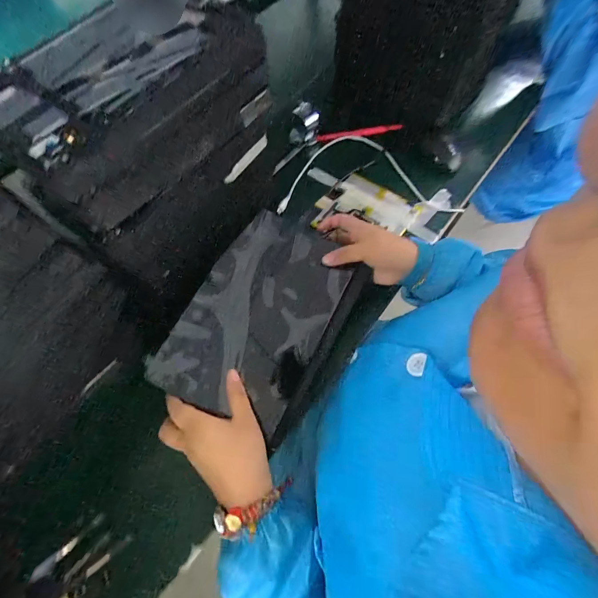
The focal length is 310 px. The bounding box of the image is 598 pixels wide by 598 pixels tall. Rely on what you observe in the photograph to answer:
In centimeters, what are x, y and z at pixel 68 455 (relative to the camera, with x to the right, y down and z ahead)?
(-22.1, 15.0, 30.2)

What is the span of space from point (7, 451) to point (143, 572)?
175 mm

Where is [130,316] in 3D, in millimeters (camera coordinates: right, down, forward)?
(-176, 18, 329)

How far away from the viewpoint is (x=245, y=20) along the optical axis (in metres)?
1.031

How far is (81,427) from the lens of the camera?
0.310m

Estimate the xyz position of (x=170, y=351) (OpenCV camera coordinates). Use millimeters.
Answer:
(-142, 58, 348)

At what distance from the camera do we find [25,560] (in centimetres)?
26.6

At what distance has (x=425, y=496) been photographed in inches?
7.30

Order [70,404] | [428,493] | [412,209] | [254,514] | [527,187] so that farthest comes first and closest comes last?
[527,187], [412,209], [70,404], [254,514], [428,493]

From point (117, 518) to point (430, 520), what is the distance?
0.314 meters

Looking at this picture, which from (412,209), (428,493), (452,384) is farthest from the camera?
(412,209)

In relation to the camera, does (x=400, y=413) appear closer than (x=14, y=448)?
Yes

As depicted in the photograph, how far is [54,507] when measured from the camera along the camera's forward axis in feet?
0.949

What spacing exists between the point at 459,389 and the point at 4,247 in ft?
1.198

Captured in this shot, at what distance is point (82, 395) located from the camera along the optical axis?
0.308 meters

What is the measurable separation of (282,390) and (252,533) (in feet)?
0.416

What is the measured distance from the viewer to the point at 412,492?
195 mm

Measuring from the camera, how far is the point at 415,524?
0.586 feet

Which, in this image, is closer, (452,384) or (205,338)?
(452,384)

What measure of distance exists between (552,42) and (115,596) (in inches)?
37.14

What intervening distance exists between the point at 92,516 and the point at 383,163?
59.8 cm

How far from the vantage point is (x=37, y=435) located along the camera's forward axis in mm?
283

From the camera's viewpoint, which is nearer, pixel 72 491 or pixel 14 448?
pixel 14 448
